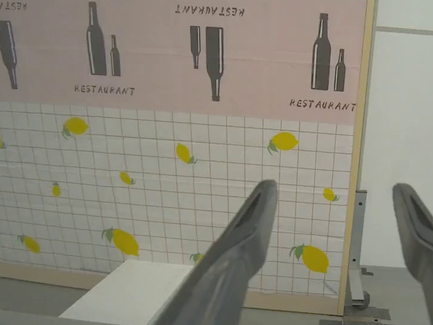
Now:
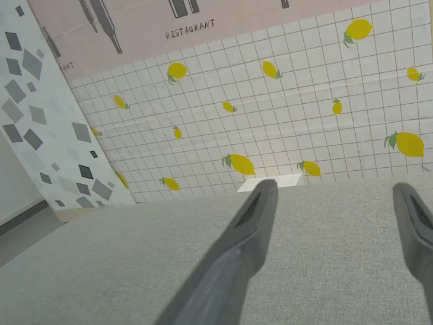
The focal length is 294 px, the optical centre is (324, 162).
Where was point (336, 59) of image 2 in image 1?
[256, 161]
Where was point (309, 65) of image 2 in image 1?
[228, 160]
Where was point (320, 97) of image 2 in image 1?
[231, 193]
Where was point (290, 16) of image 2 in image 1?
[218, 110]
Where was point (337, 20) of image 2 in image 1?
[265, 127]
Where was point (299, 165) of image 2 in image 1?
[193, 256]
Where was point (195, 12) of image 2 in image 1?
[115, 75]
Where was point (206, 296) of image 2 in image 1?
on the gripper
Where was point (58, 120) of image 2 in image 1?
out of view
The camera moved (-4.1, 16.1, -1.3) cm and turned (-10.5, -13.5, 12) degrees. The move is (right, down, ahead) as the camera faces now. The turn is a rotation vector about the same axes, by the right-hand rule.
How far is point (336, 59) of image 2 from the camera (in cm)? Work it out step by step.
Match in image 1: (256, 161)
Lens distortion: small
Without the rotation = (256, 161) rotated by (10.5, 13.5, -12) degrees = (321, 114)
Shift in y = 114 − 59 = 55 px
Pixels from centre = 114 − 162 = -48 px
Depth = (focal length × move down − pixels from centre × move ahead) ÷ shift = (294 × 16.1 − (-48) × (-1.3)) ÷ 55 = (4733.4 − 62.4) ÷ 55 = 4671 ÷ 55 = 84.9 cm
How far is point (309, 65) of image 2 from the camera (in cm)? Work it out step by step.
Match in image 1: (228, 160)
Lens distortion: small
Without the rotation = (228, 160) rotated by (10.5, 13.5, -12) degrees = (295, 119)
Shift in y = 119 − 65 = 54 px
Pixels from centre = 119 − 162 = -43 px
Depth = (focal length × move down − pixels from centre × move ahead) ÷ shift = (294 × 16.1 − (-43) × (-1.3)) ÷ 54 = (4733.4 − 55.9) ÷ 54 = 4677.5 ÷ 54 = 86.6 cm
